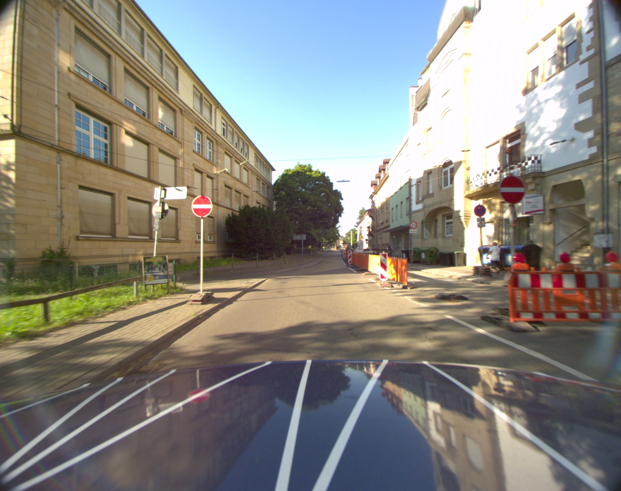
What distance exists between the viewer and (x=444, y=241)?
60.5 feet

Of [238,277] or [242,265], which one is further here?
[242,265]

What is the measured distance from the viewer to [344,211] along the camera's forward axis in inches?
1810

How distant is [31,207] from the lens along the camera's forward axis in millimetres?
9317

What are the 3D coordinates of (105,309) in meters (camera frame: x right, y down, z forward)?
(-5.13, 1.60, 5.60)

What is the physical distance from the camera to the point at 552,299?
13.7ft

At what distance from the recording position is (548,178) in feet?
35.8

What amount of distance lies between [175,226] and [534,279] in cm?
2307

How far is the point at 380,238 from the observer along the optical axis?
40.6 metres

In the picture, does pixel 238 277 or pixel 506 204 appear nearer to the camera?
pixel 506 204

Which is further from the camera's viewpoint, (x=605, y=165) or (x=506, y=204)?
(x=605, y=165)

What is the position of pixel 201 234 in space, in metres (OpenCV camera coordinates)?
(-10.28, -1.02, 21.30)

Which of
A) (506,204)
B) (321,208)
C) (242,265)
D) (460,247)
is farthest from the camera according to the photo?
(321,208)

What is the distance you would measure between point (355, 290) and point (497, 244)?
10.5 m

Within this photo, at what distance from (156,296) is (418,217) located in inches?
866

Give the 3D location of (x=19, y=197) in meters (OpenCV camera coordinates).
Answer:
(-11.64, -1.92, 9.00)

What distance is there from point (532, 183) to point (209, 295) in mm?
15540

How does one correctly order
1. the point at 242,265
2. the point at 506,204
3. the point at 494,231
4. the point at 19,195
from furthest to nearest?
1. the point at 242,265
2. the point at 494,231
3. the point at 19,195
4. the point at 506,204

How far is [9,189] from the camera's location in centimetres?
887

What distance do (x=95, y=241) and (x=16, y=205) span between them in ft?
10.2

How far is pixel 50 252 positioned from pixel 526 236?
980 inches

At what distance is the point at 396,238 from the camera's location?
96.1 ft

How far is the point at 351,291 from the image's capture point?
9.42 meters
